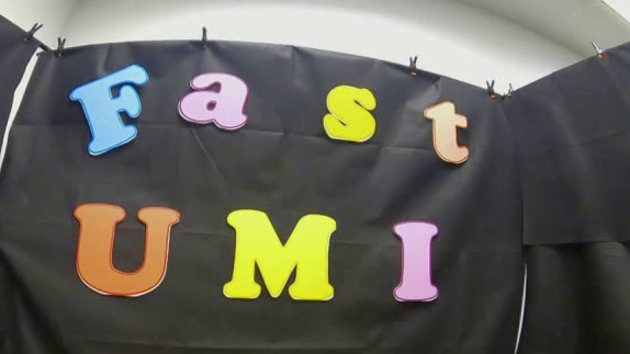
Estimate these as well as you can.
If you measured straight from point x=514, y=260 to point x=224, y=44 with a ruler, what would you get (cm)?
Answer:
Around 127.9 centimeters.
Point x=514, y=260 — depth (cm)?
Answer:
Around 103.2 centimeters.
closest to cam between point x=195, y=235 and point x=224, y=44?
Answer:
Point x=195, y=235.
